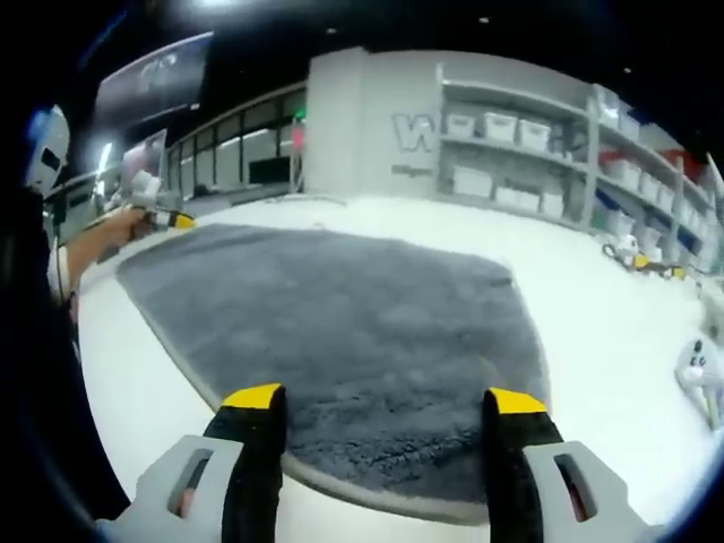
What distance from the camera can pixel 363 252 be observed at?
0.325 metres

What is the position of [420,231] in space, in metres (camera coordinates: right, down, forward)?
(0.089, -0.104, 0.481)

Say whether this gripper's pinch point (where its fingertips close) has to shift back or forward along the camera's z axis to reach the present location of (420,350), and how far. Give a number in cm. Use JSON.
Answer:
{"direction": "forward", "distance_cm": 3.1}

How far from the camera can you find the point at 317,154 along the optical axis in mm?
2622

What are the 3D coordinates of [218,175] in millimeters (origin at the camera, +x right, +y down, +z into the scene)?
(-3426, -2312, 4031)

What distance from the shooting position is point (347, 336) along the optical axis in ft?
0.560

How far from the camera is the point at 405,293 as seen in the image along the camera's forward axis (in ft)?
0.742

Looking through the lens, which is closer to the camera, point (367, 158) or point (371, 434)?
point (371, 434)

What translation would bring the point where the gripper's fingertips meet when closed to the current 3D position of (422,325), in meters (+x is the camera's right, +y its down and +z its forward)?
(0.024, -0.022, 0.056)

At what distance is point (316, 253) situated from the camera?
0.323 metres

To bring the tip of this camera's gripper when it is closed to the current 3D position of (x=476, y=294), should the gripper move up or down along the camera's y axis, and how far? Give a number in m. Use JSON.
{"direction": "up", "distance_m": 0.043}

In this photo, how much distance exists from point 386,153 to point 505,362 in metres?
2.895

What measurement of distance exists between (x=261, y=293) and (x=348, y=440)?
172mm

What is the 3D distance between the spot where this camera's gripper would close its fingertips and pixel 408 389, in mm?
10

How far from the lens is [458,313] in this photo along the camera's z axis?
0.641ft

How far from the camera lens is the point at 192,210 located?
2147 millimetres

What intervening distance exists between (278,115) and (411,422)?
4639mm

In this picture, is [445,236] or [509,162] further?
[509,162]

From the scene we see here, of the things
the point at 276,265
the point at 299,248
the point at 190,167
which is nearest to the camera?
the point at 276,265

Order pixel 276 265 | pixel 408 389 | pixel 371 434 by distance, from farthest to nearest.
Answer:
pixel 276 265 > pixel 408 389 > pixel 371 434

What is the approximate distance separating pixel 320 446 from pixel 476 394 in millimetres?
90

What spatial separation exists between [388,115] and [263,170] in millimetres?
2330

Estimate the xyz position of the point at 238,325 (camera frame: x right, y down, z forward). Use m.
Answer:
(-0.114, 0.036, 0.173)

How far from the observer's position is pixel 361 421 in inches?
4.27

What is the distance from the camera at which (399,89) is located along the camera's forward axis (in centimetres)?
217.0

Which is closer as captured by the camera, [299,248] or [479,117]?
[299,248]

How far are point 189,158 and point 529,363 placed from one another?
668.4 cm
